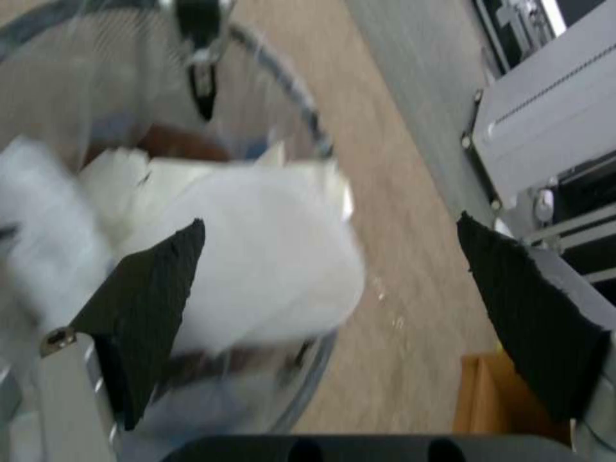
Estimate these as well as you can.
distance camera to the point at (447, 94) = 154 cm.
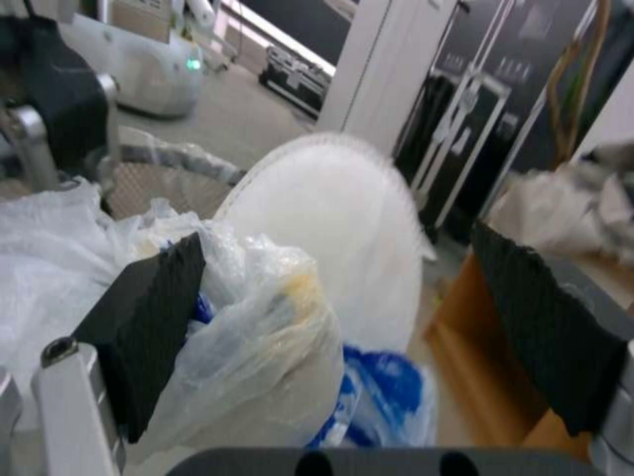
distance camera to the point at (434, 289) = 140 cm.
